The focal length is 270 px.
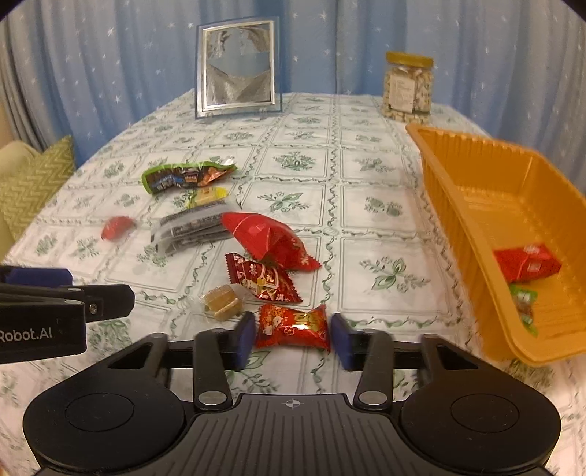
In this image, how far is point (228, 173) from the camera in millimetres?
318

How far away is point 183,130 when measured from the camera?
18.03 inches

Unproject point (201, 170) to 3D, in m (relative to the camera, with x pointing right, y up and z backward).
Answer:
(-0.102, 0.095, -0.290)

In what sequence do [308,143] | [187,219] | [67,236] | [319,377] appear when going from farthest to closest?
[308,143]
[67,236]
[187,219]
[319,377]

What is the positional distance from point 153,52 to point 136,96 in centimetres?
18.0

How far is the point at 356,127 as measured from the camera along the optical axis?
41.6 cm

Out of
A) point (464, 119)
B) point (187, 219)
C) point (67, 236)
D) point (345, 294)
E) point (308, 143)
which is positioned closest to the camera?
point (345, 294)

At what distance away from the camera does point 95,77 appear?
2.202 feet

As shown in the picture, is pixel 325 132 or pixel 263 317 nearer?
pixel 263 317

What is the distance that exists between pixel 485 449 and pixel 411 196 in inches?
10.68

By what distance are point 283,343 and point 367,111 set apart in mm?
502

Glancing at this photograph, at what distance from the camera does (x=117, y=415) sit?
0.043m

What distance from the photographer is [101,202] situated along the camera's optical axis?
30.2cm

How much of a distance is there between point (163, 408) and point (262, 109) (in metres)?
0.517

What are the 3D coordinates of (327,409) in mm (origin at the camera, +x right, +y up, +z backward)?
(8, -35, -54)

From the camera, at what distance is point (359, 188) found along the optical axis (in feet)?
0.932

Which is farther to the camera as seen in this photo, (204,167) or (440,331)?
(204,167)

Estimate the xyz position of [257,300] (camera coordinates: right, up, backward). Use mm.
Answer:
(-24, -32, -187)

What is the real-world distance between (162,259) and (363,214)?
0.188 metres

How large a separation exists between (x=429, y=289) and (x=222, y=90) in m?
0.496

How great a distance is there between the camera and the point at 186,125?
47.8 cm

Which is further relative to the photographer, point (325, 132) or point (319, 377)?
point (325, 132)

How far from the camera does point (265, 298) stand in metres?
0.176
